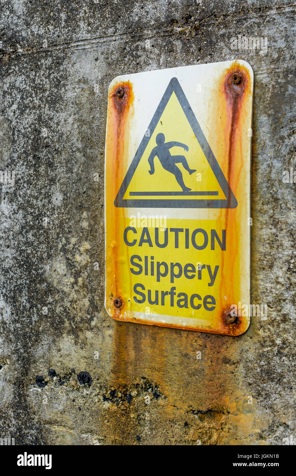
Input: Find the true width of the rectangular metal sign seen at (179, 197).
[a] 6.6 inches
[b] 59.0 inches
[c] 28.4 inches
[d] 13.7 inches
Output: a
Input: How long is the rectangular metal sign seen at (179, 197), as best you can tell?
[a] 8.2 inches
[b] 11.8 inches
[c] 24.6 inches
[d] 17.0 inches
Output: b
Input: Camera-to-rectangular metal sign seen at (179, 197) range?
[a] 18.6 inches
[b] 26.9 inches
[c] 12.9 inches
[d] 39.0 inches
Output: a
